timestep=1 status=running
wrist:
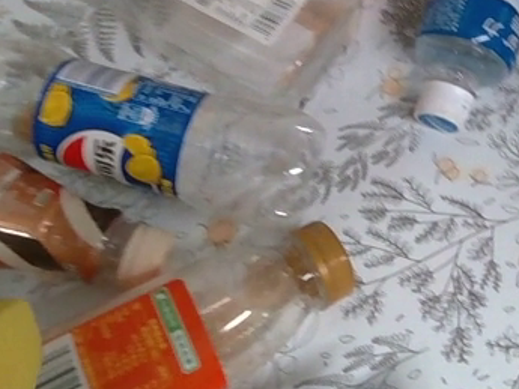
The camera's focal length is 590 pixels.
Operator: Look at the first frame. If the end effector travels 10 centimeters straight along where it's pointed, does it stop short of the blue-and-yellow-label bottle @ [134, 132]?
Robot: Yes.
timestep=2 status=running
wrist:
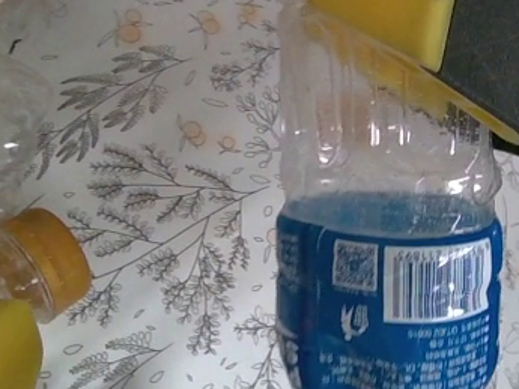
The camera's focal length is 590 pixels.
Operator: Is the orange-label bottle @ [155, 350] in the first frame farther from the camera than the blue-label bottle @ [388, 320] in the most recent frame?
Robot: Yes.
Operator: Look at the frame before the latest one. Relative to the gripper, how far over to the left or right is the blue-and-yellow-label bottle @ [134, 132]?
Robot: 9.0 centimeters to the left.
